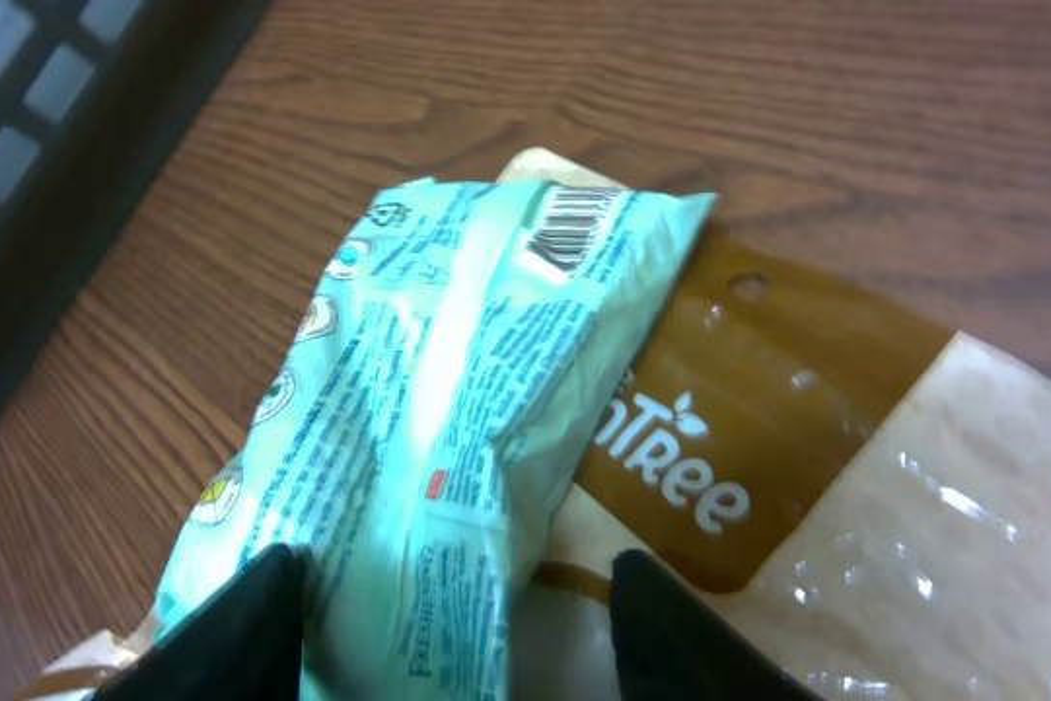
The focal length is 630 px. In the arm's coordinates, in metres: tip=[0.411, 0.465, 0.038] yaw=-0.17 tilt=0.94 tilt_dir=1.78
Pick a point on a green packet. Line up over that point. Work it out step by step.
Green packet: at (495, 283)
Going straight down, the gripper lands at: (473, 579)
Gap right in the picture ~ 0.002 m
Gap up in the picture ~ 0.053 m
Picture right, in the arm's axes = (cos(yaw), sin(yaw)) = (cos(-0.17), sin(-0.17)) = (0.986, -0.169)
Picture up, in the arm's axes = (-sin(yaw), cos(yaw)) = (0.169, 0.986)
Move = gap right * picture right + gap up * picture up = 0.002 * (0.986, -0.169) + 0.053 * (0.169, 0.986) = (0.011, 0.052) m
New position = tip + move = (0.411, 0.465) + (0.011, 0.052) = (0.422, 0.517) m
Distance to move = sqrt(0.011**2 + 0.052**2) = 0.053 m
Lined up before the move (within 0.02 m)? 0.053 >= 0.02, so no
